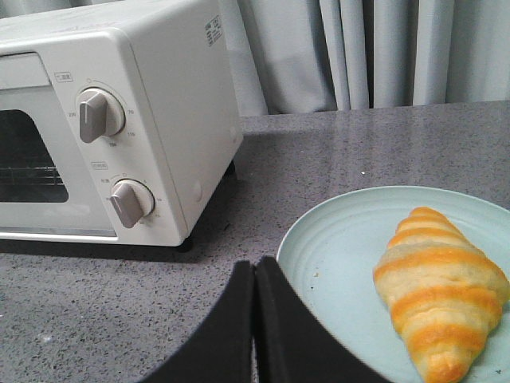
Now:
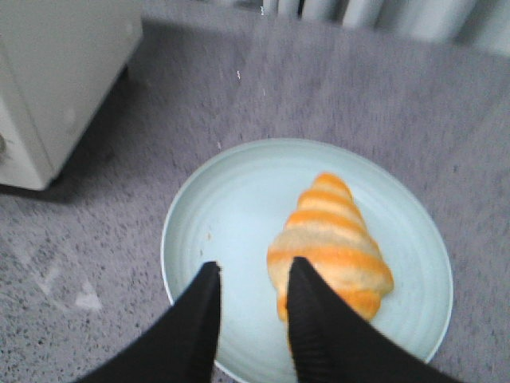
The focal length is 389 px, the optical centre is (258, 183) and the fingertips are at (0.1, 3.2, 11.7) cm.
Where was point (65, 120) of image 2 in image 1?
[194, 190]
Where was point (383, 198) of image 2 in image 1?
[484, 222]
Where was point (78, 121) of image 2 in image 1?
[202, 192]
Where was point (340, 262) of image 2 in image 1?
[443, 260]
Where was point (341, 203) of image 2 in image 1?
[436, 221]
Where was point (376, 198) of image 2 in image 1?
[477, 225]
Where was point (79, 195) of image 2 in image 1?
[206, 256]
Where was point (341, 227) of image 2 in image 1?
[439, 236]
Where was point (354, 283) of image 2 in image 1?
[462, 278]
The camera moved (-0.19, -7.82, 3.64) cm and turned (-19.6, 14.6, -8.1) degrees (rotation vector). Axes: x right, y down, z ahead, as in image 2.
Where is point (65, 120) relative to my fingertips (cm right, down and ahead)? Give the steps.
Same point in image 1: (194, 190)
Lens distortion: small
Without the rotation = (194, 190) rotated by (19.6, -14.6, 8.1) degrees = (87, 28)
Disparity in y = 28 - 120 = -92 px
Pixels from centre = 28 - 183 = -155 px
Depth = (focal length * move down - pixels from centre * move ahead) / disparity = (389 * (-7.82) - (-155) * 3.64) / (-92) = (-3041.98 - (-564.2)) / (-92) = -2477.78 / (-92) = 26.9 cm
Right of the camera ≈ -13.2 cm
Down from the camera ≈ -4.3 cm
From the fingertips = (right, down, depth) - fingertips = (-13.2, -4.3, 26.9) - (0.1, 3.2, 11.7) = (-13.3, -7.5, 15.2) cm
Between the fingers? no
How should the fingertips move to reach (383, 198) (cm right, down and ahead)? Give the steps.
Same point in image 1: (484, 222)
Lens distortion: small
Without the rotation = (484, 222) rotated by (19.6, -14.6, 8.1) degrees = (370, 112)
Disparity in y = 112 - 198 = -86 px
Pixels from centre = 112 - 183 = -71 px
Depth = (focal length * move down - pixels from centre * move ahead) / disparity = (389 * (-7.82) - (-71) * 3.64) / (-86) = (-3041.98 - (-258.44)) / (-86) = -2783.54 / (-86) = 32.4 cm
Right of the camera = (x - centre x) * depth / focal length = (383 - 258) * 32.4 / 389 = 10.4 cm
Down from the camera = (y - centre y) * depth / focal length = (198 - 183) * 32.4 / 389 = 1.2 cm
From the fingertips = (right, down, depth) - fingertips = (10.4, 1.2, 32.4) - (0.1, 3.2, 11.7) = (10.3, -2.0, 20.7) cm
Between the fingers? no
